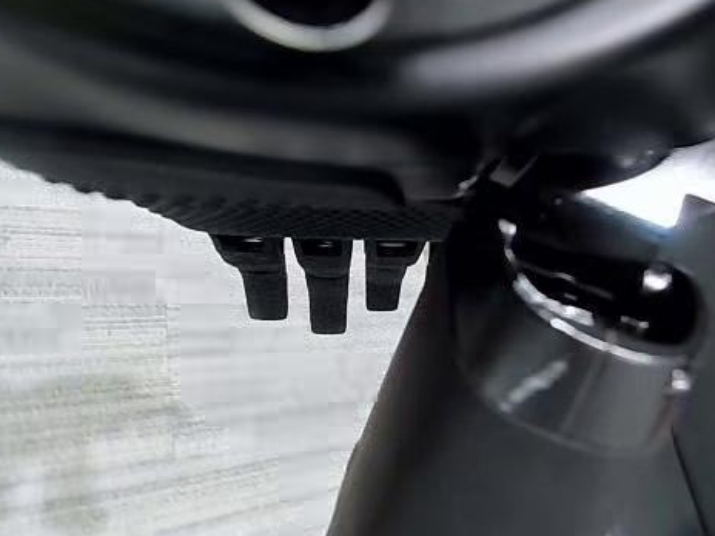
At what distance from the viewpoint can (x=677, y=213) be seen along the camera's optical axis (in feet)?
0.24

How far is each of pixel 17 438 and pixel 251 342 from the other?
0.28 m

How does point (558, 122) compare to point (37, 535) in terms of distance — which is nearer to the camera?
point (558, 122)

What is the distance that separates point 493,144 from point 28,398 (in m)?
0.66

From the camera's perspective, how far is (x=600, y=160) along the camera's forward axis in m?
0.07

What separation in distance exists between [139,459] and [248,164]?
617mm

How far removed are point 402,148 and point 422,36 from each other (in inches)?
0.58

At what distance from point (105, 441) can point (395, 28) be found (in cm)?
64.3

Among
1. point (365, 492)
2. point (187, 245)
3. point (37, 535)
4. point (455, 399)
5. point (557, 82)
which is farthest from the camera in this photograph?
point (187, 245)

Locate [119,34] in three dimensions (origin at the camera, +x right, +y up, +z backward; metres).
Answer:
(-0.025, 0.025, -0.054)

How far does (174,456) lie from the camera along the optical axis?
23.27 inches

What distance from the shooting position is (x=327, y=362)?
714 mm

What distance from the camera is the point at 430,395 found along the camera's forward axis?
0.09 m

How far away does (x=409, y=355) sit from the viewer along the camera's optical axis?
9.9cm

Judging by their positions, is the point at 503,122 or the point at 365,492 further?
the point at 365,492

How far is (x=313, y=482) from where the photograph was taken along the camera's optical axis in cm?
63.8

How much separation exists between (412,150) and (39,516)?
0.64m

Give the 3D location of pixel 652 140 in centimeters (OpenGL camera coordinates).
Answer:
(4.3, 1.9, -6.6)

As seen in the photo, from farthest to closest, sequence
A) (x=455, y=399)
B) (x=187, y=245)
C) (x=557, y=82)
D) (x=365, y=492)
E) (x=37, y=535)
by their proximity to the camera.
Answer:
(x=187, y=245), (x=37, y=535), (x=365, y=492), (x=455, y=399), (x=557, y=82)

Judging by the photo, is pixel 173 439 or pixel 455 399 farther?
pixel 173 439

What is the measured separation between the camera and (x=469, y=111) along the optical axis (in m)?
0.06

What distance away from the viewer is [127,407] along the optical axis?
59.3 centimetres

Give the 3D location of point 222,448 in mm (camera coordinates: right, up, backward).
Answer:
(-174, -236, -613)
